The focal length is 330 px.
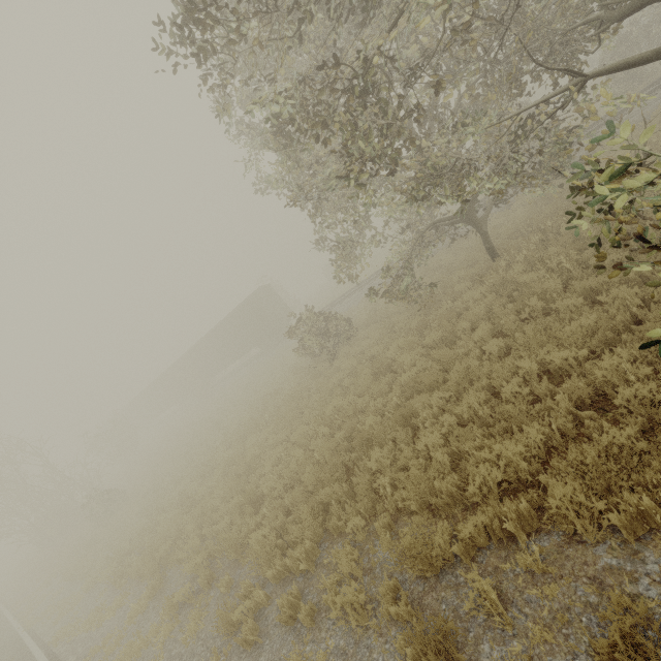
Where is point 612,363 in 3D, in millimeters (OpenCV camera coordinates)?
(4000, 461, 4680)

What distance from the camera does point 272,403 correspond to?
16.3 m

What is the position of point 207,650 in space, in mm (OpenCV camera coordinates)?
(-2249, 5826, 6023)

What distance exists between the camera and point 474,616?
12.2 feet

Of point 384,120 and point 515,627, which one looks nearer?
point 515,627

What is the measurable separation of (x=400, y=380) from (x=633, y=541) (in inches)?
243

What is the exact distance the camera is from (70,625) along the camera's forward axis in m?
10.8

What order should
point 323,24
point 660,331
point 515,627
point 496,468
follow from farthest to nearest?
point 323,24 → point 496,468 → point 515,627 → point 660,331

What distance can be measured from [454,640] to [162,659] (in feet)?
21.0

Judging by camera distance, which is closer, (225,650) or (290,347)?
(225,650)

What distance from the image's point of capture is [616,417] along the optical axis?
4.68 m

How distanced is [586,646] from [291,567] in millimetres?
4515

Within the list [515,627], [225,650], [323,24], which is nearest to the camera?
[515,627]

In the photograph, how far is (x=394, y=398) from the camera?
8.41m

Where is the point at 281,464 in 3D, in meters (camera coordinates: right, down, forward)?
(-1.49, 4.07, 10.05)

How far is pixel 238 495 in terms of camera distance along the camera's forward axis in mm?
10422

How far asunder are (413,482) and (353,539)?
1.45m

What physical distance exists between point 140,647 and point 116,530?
11.9 m

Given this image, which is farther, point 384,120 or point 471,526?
point 384,120

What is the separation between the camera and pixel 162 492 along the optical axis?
15.8 m

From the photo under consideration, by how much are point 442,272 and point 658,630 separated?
14.3m

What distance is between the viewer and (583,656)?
2.93 m

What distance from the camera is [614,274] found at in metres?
4.18
